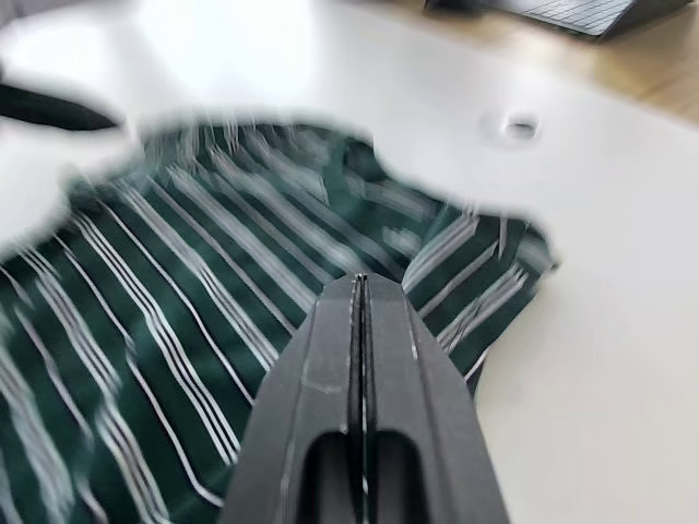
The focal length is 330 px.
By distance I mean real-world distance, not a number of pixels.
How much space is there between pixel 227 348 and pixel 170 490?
69mm

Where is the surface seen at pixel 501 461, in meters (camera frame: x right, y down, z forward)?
(0.069, 0.085, 0.154)

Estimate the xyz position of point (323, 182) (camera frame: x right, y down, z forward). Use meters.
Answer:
(-0.023, -0.075, 0.261)

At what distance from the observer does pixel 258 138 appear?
30.1cm

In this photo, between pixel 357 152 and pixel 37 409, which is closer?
pixel 37 409

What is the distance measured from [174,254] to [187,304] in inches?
1.77

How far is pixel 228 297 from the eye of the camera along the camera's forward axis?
0.206 meters

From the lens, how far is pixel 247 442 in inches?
2.19

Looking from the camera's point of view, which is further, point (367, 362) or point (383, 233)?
point (383, 233)

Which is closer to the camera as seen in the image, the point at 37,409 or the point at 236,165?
the point at 37,409

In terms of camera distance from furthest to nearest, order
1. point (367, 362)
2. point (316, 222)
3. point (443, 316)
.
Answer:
point (316, 222), point (443, 316), point (367, 362)

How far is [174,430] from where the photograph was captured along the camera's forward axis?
0.163m

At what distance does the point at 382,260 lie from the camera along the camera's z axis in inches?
8.40

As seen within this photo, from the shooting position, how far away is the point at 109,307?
20.8 cm

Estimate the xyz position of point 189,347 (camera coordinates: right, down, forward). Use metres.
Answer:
(-0.092, 0.039, 0.188)

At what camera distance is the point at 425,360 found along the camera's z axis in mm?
63

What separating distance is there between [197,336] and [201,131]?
213mm

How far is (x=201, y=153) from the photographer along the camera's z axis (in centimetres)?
29.2

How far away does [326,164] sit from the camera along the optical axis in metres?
0.273

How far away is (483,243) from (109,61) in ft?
1.754

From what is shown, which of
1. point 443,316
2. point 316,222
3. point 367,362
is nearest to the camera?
point 367,362

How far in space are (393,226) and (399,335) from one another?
168 mm

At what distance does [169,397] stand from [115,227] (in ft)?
0.484
